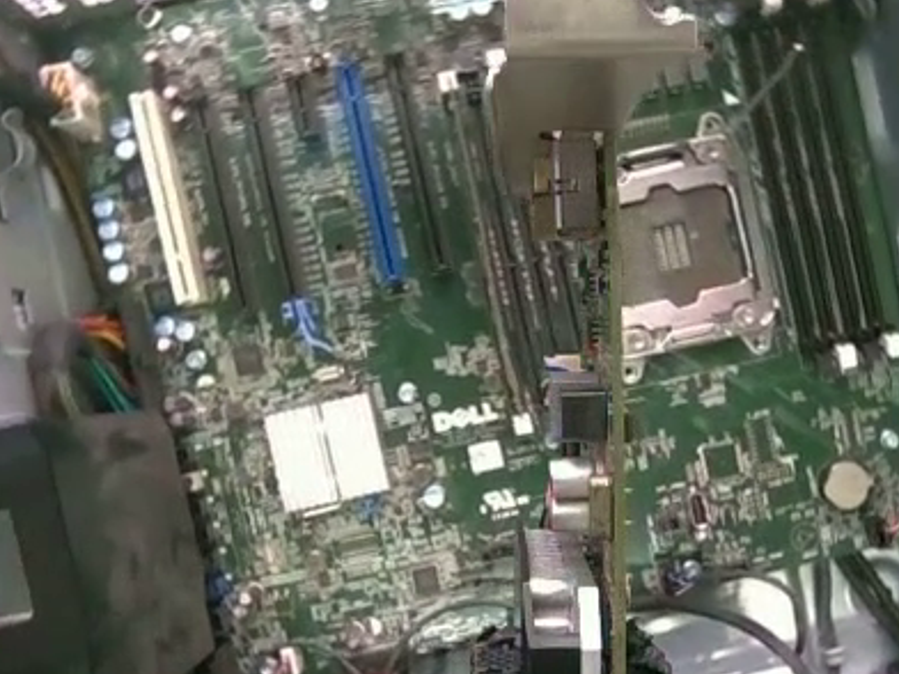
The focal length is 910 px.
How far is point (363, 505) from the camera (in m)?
0.376
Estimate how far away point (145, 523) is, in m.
0.312
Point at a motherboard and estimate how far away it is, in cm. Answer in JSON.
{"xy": [358, 312], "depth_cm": 37.5}
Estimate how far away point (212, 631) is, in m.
0.365
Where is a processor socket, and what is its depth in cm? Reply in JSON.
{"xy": [696, 278], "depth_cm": 37.6}
